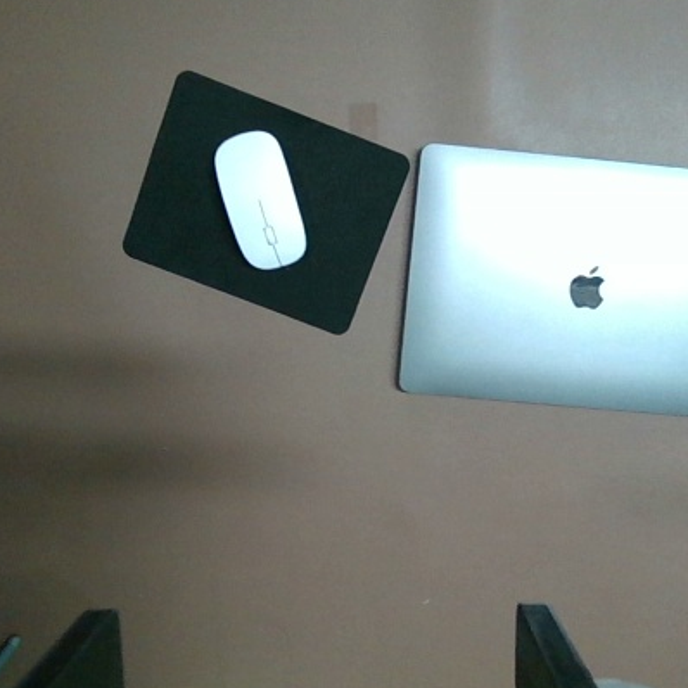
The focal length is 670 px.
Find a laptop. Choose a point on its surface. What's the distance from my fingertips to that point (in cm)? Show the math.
Where the fingertips would meet: at (322, 622), depth ≈ 16.4 cm
Laptop: at (576, 282), depth ≈ 57.0 cm
Forward = object depth − fingertip depth = 57.0 − 16.4 = 40.6 cm
Right of the fingertips ≈ 19.1 cm
Down from the fingertips ≈ -13.6 cm
Distance = √(forward² + right² + down²) = √(40.6² + 19.1² + (-13.6)²) = 46.9 cm
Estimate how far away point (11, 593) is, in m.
0.627
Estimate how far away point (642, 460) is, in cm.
60.4
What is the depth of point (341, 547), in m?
0.619
